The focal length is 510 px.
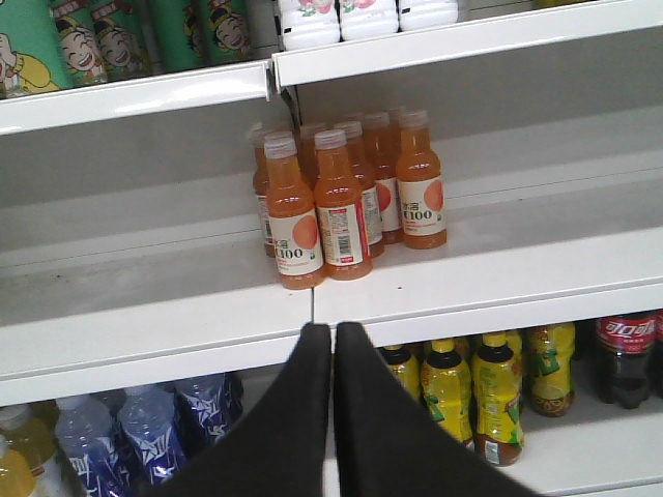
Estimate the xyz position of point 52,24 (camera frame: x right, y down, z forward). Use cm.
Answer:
(-28.3, -21.3, 52.3)

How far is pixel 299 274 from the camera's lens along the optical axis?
0.678 meters

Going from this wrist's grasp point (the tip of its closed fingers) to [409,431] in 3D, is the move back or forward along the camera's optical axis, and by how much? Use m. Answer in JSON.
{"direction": "back", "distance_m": 0.046}

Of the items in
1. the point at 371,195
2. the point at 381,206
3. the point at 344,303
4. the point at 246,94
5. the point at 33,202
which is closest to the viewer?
the point at 246,94

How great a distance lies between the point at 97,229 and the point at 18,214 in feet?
0.436

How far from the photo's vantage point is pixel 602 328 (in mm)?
768

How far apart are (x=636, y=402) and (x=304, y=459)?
2.899 ft

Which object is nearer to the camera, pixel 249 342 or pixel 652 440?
pixel 249 342

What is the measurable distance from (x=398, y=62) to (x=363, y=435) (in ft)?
1.470

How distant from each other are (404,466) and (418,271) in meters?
0.626

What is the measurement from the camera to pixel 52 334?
0.665 m

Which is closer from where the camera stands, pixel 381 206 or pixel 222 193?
pixel 381 206

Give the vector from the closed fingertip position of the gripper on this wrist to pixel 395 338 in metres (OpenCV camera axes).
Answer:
(0.073, 0.089, 0.464)

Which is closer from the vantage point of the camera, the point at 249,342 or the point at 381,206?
the point at 249,342

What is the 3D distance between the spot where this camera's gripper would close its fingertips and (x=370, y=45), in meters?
0.408

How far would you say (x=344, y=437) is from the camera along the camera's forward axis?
0.095 metres

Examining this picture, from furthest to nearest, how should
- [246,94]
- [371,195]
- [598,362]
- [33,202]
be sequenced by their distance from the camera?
1. [33,202]
2. [598,362]
3. [371,195]
4. [246,94]

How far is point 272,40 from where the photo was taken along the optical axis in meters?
0.781

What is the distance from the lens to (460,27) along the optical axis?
1.529 feet

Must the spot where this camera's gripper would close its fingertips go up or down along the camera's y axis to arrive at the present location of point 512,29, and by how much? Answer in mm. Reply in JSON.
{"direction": "up", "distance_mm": 217}

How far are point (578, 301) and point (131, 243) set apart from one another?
0.706 meters

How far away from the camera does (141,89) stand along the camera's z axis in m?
0.477

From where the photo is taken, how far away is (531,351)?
0.775 m

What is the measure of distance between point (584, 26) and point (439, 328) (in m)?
0.335

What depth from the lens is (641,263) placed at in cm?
61.2

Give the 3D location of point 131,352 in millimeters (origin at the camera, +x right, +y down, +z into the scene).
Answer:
(-231, 138, 598)

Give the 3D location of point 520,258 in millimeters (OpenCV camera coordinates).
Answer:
(249, 32, 675)
